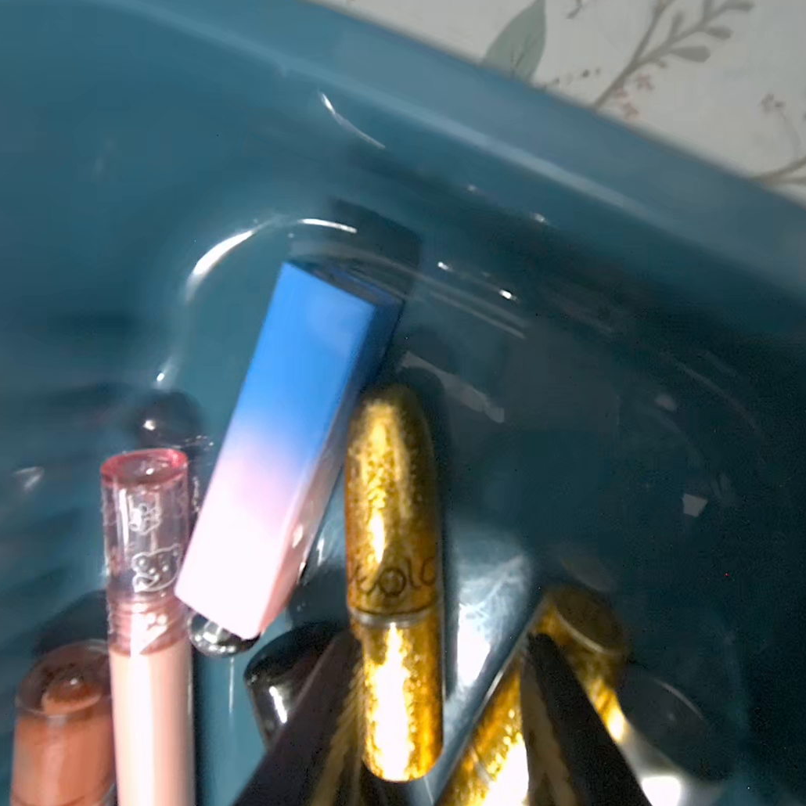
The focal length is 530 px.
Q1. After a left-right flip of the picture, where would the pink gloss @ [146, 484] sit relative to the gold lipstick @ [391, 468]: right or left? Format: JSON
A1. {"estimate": "right"}

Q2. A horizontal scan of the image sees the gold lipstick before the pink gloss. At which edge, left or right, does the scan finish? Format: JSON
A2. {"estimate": "left"}

